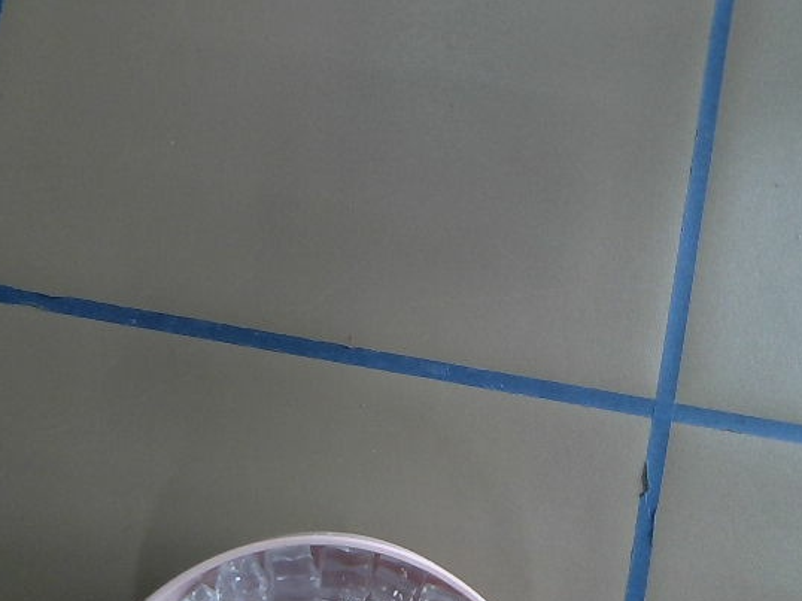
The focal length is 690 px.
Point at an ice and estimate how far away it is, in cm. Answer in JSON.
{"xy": [346, 565], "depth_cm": 32.1}
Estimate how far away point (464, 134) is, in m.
0.383
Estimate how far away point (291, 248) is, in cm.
37.9
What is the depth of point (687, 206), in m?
0.380
